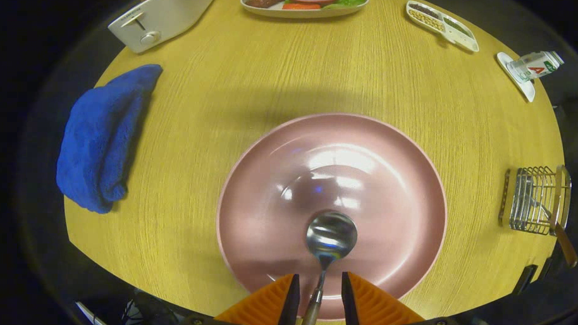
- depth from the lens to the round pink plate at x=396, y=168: 0.167 metres
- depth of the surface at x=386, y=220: 0.164 metres
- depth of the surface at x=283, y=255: 0.168 metres
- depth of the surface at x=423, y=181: 0.156 metres
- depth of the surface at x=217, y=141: 0.205 metres
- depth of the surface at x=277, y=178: 0.179 metres
